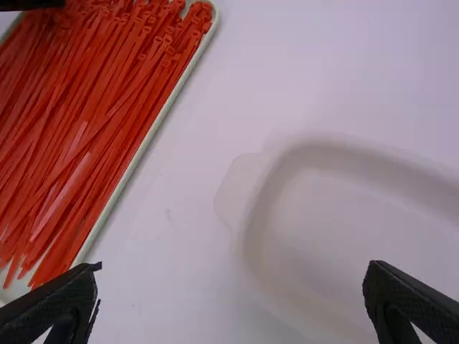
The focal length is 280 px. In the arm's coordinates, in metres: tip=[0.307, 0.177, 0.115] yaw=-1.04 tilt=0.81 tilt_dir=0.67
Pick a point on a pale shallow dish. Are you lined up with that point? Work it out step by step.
Pale shallow dish: at (313, 208)
Where the gripper would land if lowered straight down: (256, 277)
Offset right in the image ~ 0.050 m
Offset up in the image ~ 0.057 m
Image right, in the arm's axes = (cos(yaw), sin(yaw)) = (cos(-1.04), sin(-1.04)) = (0.506, -0.862)
Image up, in the arm's axes = (-sin(yaw), cos(yaw)) = (0.862, 0.506)
Move = offset right * image right + offset up * image up = 0.050 * (0.506, -0.862) + 0.057 * (0.862, 0.506) = (0.074, -0.014) m
Goal = tip + move = (0.307, 0.177) + (0.074, -0.014) = (0.381, 0.163) m
Length of the move = sqrt(0.074**2 + (-0.014)**2) = 0.075 m
Lined up (within 0.02 m)? 0.075 >= 0.02, so no
